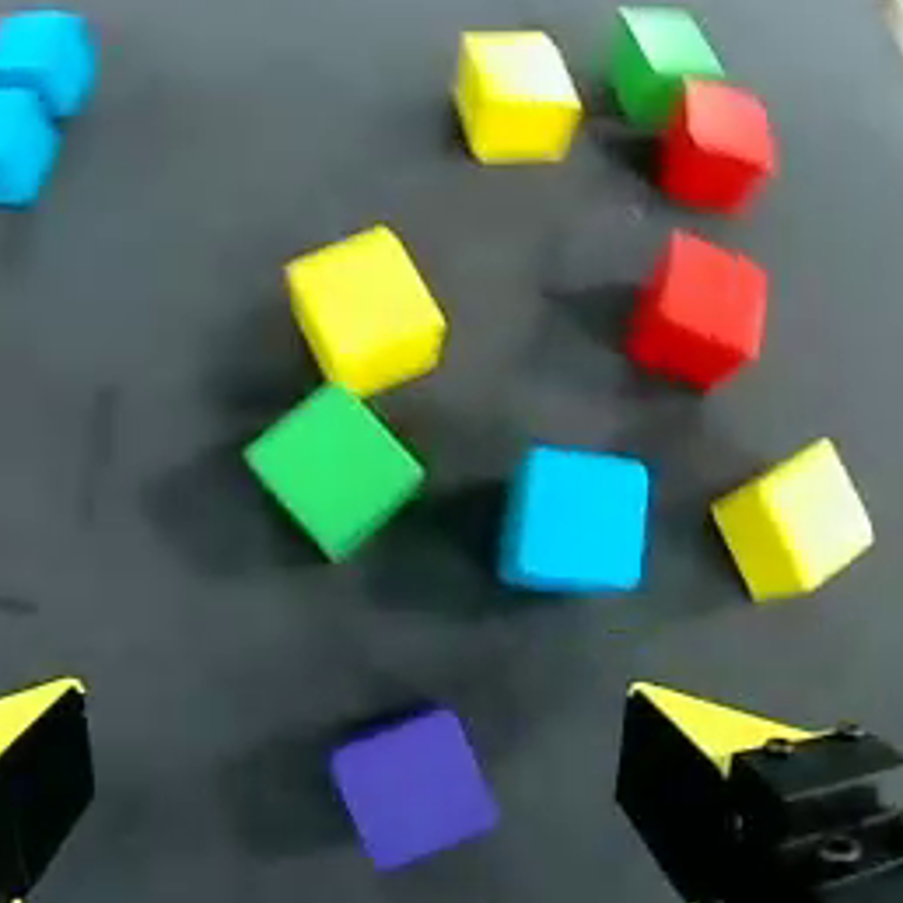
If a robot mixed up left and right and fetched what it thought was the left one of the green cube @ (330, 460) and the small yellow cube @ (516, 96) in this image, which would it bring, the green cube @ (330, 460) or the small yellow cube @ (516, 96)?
the small yellow cube
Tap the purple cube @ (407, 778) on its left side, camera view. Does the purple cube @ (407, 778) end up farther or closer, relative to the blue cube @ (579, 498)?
closer
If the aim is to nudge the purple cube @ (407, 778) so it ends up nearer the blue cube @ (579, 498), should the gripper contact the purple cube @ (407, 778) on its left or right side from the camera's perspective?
left
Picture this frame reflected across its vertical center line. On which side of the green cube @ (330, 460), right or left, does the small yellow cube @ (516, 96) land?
left
